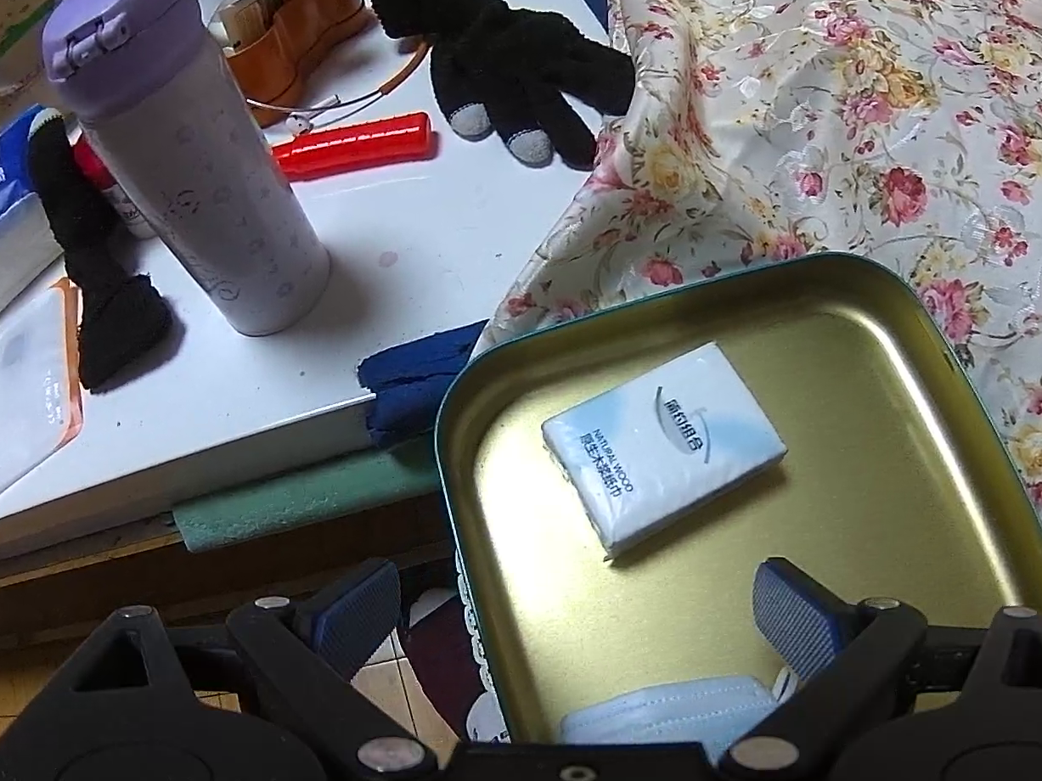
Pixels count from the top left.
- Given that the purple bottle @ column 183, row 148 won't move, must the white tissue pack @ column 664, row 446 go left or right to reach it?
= left
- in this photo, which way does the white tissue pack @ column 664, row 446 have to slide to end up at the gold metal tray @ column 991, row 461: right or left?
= right
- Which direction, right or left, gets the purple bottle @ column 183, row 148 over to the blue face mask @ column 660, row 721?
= right
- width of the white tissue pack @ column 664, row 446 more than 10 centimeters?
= no
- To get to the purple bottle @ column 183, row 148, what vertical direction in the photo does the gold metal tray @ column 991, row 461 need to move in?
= up
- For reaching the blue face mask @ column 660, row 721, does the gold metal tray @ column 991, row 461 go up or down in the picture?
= down
